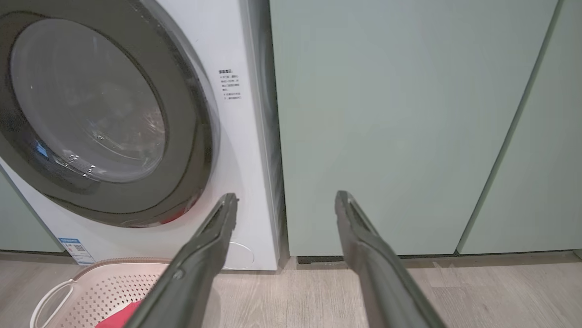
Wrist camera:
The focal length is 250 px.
camera proximity the spot at pixel (187, 16) vs the spot at pixel (52, 125): the spot at pixel (187, 16)
the spot at pixel (389, 64) distance from viewpoint: 38 cm
farther object (the spot at pixel (203, 143) | the spot at pixel (382, 213)): the spot at pixel (382, 213)
range the spot at pixel (187, 16) to the spot at pixel (334, 124): 29 cm
measured depth of the spot at pixel (25, 131): 45 cm
the spot at pixel (334, 124) range from camera: 43 cm
